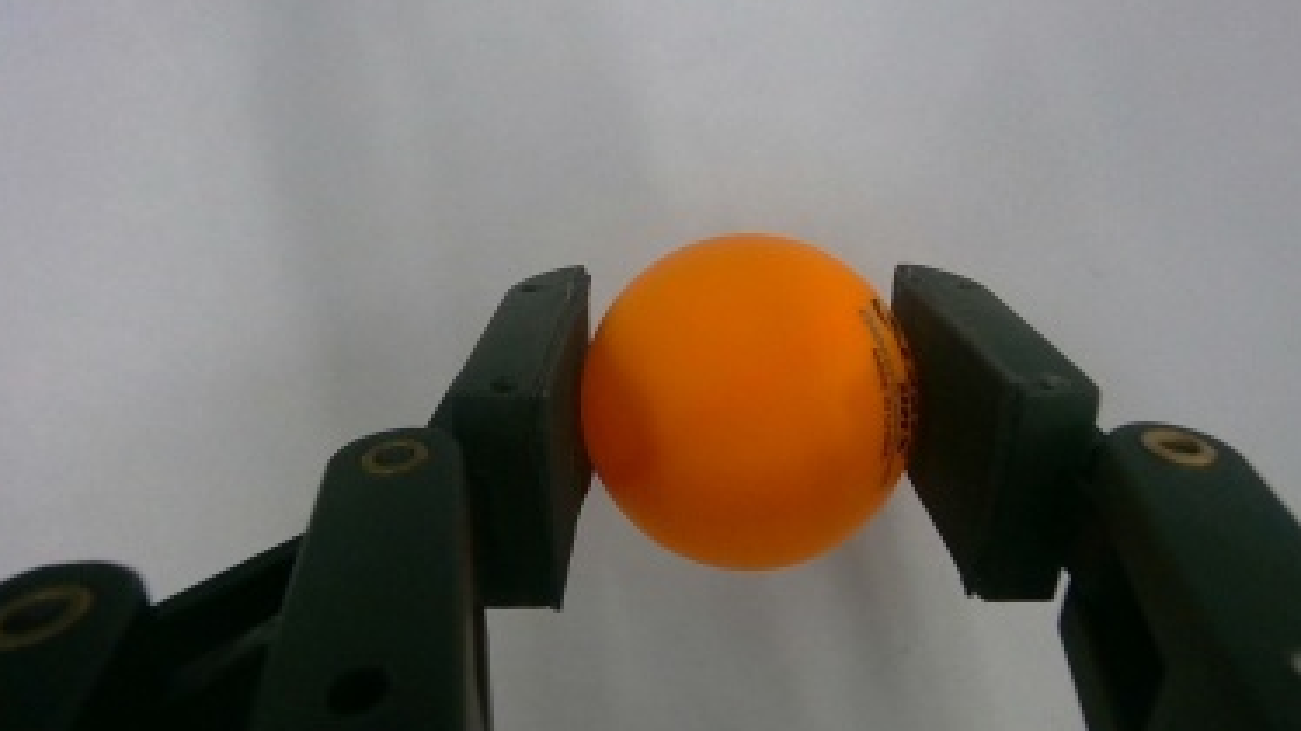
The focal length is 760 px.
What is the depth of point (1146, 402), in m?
0.13
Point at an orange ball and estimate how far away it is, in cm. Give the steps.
Location: (746, 384)
Endpoints: (747, 238), (747, 565)
Span in pixels = 565 - 238 = 327 px
Physical span ~ 4.0 cm
Depth = focal length * physical span / span in pixels = 760 * 4.0 / 327 = 9.3 cm
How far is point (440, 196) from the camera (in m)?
0.14
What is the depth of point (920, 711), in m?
0.13
